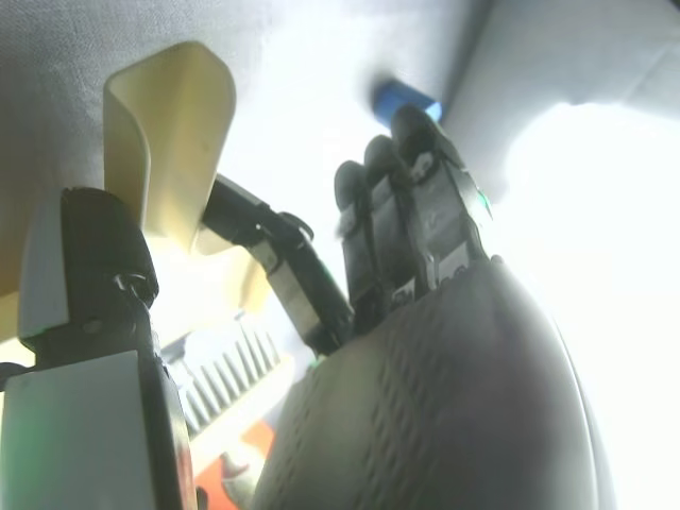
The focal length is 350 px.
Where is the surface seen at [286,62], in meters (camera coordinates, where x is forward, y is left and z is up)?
(0.169, 0.037, 0.101)

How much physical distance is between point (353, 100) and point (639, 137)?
211mm

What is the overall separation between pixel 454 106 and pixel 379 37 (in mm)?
169

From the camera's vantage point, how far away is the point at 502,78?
310 mm

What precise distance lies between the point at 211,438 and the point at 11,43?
0.891 ft

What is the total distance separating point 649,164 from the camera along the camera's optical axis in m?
0.26

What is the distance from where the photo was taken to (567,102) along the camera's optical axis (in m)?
0.28

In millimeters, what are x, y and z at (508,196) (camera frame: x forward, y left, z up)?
(371, -153, 80)

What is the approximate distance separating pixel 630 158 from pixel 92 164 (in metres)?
0.34

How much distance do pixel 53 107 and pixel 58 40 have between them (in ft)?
0.07

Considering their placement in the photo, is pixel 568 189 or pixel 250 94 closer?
pixel 250 94

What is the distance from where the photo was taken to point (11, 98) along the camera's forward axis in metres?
0.10

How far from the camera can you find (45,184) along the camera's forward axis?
0.12 meters

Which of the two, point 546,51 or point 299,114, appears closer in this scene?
point 299,114

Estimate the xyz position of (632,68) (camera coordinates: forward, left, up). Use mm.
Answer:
(237, -186, 140)

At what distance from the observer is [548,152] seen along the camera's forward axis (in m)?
0.31

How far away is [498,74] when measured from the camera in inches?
12.24

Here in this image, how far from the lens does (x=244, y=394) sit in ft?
0.98

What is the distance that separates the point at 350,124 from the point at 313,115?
0.04 meters

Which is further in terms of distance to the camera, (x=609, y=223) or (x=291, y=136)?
(x=609, y=223)

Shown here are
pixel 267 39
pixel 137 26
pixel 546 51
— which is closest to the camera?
pixel 137 26

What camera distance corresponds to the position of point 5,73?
0.306ft

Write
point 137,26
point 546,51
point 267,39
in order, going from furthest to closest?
point 546,51 → point 267,39 → point 137,26
